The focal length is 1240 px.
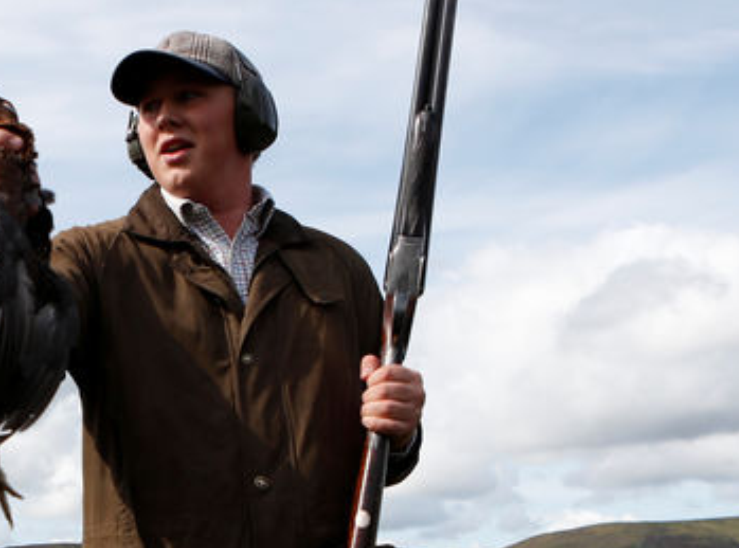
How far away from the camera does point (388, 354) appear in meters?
3.58

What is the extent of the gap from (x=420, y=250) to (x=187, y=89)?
83cm

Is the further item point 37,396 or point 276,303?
point 276,303

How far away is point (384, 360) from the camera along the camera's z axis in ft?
11.8

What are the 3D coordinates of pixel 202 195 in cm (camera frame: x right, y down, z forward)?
(-48, -23, 359)

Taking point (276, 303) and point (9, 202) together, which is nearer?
point (9, 202)

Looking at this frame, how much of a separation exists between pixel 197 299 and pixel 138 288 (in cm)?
17

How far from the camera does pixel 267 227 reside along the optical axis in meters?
3.69

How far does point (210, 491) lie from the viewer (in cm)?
314

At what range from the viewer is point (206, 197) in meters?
3.60

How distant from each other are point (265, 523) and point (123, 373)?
542mm

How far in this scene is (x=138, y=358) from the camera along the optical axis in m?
3.23

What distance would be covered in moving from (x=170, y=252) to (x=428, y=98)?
3.16ft

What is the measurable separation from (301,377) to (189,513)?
0.52 m

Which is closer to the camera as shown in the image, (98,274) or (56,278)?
(56,278)

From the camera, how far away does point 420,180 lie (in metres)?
3.83

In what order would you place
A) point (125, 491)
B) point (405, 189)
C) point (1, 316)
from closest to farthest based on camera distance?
point (1, 316), point (125, 491), point (405, 189)

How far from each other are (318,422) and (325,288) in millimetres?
420

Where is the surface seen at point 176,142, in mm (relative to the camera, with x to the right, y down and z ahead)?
(-545, -372, 3521)

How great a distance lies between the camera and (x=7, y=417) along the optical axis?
256 cm

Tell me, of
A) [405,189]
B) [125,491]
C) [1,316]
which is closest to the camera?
[1,316]

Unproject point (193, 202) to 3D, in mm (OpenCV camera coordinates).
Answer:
(-508, -209, 3595)

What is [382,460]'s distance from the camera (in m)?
3.34
